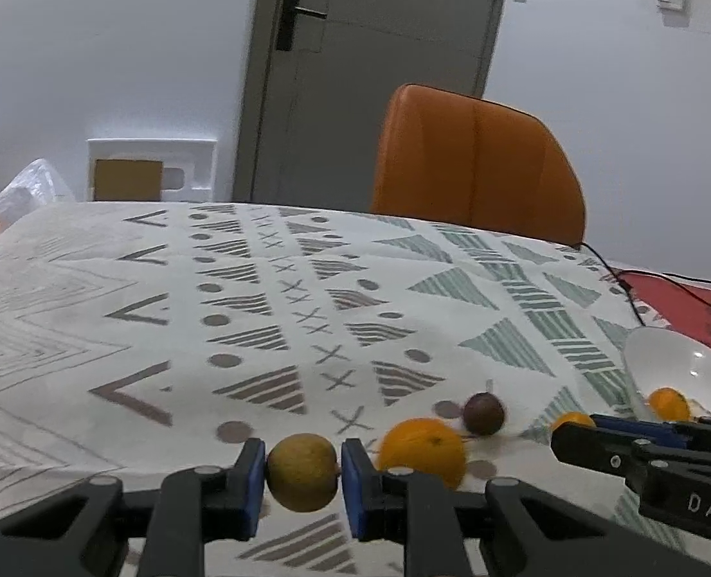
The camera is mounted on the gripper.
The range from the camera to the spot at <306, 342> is 30 cm.
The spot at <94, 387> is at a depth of 22 cm.
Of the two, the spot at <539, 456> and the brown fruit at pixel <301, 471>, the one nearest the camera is the brown fruit at pixel <301, 471>.
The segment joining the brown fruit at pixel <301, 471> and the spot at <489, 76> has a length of 187 cm.
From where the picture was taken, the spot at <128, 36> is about 130 cm away.
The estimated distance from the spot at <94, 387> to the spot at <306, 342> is 13 cm.
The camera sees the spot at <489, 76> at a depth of 168 cm.
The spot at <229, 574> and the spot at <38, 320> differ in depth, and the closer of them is the spot at <229, 574>.
